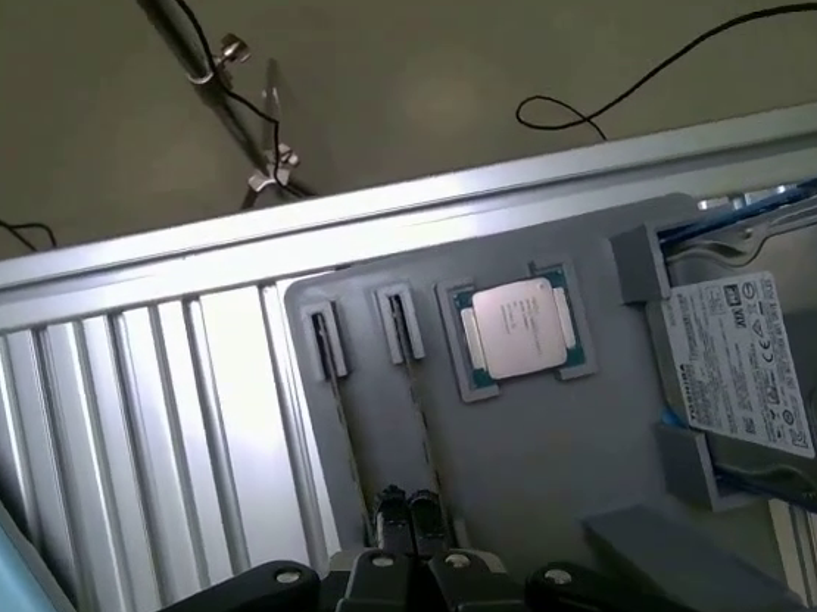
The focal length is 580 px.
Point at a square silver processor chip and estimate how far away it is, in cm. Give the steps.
Position in the image: (517, 319)
Endpoints: (466, 340), (568, 317)
Span in the image = √((568 - 466)² + (340 - 317)²) = 105 px
Real span ≈ 4.8 cm
Distance = focal length × real span / span in the image = 580 × 4.8 / 105 = 26.5 cm
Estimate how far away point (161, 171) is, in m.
1.179
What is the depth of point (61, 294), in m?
0.296
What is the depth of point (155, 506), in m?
0.295
